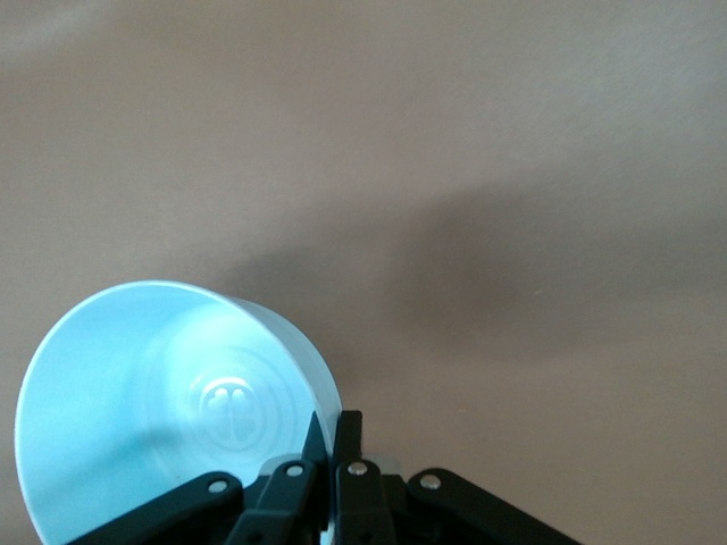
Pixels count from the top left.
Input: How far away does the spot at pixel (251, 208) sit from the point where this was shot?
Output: 32.0 cm
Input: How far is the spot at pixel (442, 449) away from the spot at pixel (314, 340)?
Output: 12.4 cm
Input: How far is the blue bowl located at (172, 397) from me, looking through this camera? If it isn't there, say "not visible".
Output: 21.1 cm
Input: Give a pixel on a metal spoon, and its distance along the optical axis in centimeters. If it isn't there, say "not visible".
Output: not visible
